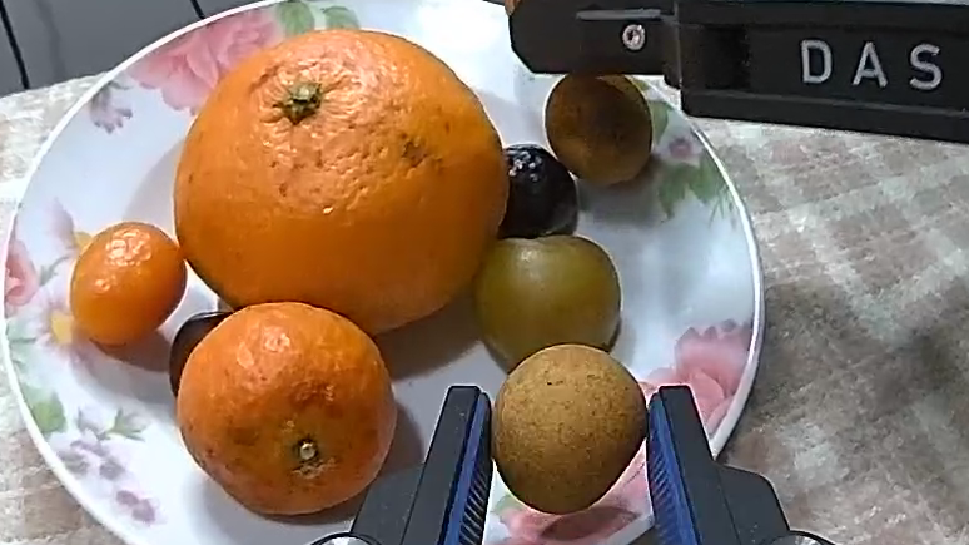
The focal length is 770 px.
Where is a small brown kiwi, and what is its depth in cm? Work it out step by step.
Location: (567, 410)
Endpoints: (507, 484), (624, 367)
Size in pixels = sqrt((624 - 507)^2 + (484 - 367)^2) = 165 px
Real size: about 2.5 cm
Depth = focal length * real size / size in pixels = 770 * 2.5 / 165 = 11.7 cm
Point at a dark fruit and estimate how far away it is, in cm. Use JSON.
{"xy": [538, 184], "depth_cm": 19.2}
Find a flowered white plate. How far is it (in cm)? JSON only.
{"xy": [671, 229], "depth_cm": 19.3}
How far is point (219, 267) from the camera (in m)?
0.141
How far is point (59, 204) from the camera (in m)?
0.154
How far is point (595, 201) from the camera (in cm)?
20.6
